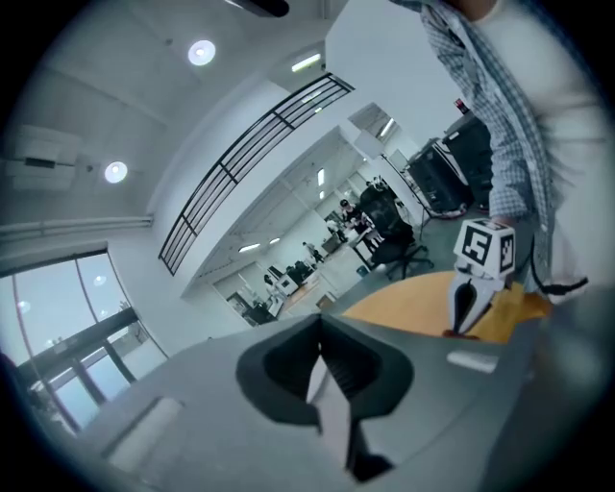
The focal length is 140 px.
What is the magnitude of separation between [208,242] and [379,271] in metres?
3.21

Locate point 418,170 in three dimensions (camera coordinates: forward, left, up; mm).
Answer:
(1594, -1457, 1023)

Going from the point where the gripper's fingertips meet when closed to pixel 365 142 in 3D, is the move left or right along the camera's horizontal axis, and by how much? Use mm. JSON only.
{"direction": "right", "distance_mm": 670}

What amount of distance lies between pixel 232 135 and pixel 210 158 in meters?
0.62

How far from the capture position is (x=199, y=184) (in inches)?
94.42

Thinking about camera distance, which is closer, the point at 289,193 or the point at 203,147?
the point at 203,147

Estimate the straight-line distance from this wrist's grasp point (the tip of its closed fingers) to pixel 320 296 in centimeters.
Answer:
290.1

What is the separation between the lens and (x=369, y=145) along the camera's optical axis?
5.129 ft

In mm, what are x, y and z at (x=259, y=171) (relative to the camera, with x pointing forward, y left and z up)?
(2249, 901, 1263)

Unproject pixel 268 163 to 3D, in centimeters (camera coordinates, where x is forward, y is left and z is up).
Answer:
(221.6, 74.5, 138.1)

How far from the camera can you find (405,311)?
0.44m

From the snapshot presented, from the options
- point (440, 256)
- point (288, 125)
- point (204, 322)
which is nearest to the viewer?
point (440, 256)

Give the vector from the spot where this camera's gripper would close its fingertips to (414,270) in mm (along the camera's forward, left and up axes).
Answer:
(1377, -1198, -251)

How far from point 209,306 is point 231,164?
11.231ft

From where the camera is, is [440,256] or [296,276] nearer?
[440,256]

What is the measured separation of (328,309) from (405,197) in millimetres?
2358

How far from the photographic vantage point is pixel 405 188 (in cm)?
197.2

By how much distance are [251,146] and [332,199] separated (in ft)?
9.85

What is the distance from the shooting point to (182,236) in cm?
258.2

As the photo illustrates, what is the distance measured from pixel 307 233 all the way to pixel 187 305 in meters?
3.94

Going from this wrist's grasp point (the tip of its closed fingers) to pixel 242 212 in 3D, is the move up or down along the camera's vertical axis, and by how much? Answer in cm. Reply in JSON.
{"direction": "up", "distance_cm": 63.0}

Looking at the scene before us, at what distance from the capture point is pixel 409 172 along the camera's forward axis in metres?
1.76

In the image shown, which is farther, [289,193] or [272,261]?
[272,261]

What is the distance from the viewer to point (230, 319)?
3.35m

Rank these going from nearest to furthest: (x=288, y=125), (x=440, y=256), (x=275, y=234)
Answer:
1. (x=440, y=256)
2. (x=288, y=125)
3. (x=275, y=234)

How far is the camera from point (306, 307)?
282.6 centimetres

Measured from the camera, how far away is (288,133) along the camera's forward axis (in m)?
2.16
